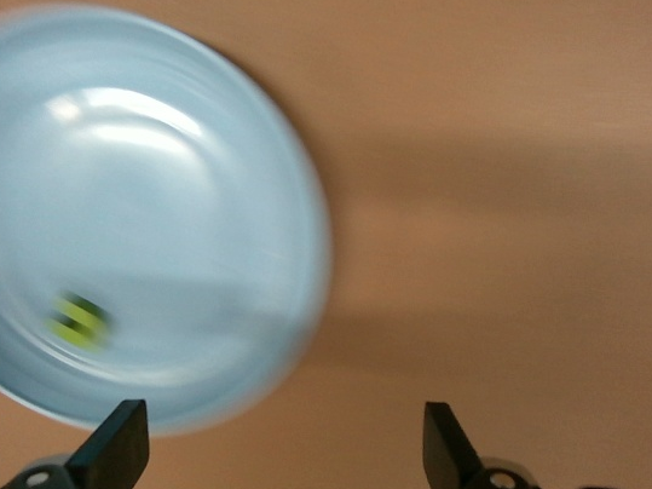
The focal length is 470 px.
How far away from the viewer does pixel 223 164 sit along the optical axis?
0.728ft

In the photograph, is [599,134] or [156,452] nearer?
[599,134]

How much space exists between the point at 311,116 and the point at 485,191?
91 millimetres

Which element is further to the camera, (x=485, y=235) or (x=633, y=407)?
(x=633, y=407)

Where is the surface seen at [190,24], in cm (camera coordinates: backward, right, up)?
(-21.2, -6.2, 10.0)

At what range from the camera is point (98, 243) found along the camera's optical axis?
23.3cm

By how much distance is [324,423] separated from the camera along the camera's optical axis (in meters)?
0.26

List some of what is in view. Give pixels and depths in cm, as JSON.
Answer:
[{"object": "small green letter", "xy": [79, 318], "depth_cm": 23.8}]

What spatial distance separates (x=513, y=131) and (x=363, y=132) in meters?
0.07

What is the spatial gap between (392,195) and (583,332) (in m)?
0.13

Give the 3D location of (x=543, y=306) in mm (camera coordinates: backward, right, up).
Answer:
(-244, 113, -32)

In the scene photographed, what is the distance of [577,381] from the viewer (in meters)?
0.26

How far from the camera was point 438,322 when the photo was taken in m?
0.25

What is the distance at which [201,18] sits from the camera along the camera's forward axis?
0.21 metres

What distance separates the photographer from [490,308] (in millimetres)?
245

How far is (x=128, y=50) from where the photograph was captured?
0.663ft

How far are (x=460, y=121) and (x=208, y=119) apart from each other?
0.384 feet

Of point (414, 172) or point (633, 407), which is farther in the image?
point (633, 407)
